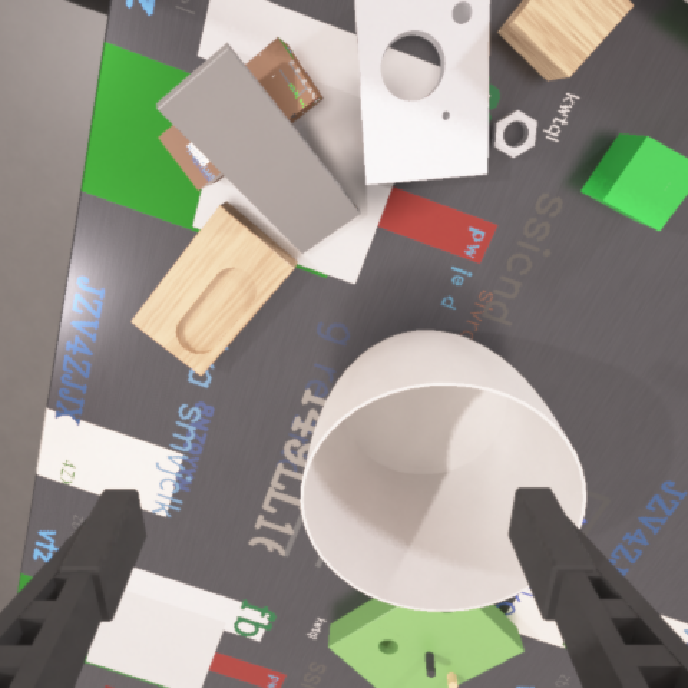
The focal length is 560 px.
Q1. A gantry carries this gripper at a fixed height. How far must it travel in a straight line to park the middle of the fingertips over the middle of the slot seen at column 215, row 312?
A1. About 3.6 inches

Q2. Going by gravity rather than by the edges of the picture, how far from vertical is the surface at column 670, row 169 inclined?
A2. About 90°

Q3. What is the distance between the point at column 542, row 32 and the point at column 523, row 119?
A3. About 1.7 inches

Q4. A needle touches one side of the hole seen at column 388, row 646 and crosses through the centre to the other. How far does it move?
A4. About 0.6 inches

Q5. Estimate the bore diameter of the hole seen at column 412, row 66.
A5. About 1.2 inches

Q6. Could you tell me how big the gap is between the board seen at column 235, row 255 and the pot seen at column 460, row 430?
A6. About 2.4 inches

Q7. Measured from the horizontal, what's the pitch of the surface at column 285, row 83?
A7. About 0°

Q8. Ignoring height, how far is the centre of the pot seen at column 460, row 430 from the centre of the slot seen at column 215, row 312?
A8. About 5.5 inches

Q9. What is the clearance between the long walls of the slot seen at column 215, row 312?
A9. About 1.0 inches

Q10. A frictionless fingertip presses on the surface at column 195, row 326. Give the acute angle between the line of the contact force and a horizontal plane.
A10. About 90°

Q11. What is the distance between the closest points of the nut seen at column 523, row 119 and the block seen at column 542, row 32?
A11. About 0.7 inches

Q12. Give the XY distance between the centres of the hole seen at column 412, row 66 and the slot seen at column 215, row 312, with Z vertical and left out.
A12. About 6.5 inches

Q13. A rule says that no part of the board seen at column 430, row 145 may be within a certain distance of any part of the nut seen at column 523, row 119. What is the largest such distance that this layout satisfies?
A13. About 0.2 inches

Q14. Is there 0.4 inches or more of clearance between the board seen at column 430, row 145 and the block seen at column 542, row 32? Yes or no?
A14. No

